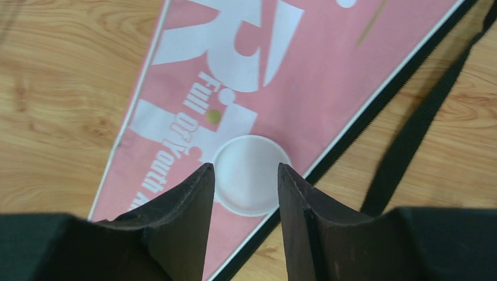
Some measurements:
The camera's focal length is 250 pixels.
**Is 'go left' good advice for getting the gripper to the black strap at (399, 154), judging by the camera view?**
no

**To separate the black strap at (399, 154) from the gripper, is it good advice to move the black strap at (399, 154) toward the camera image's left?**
no

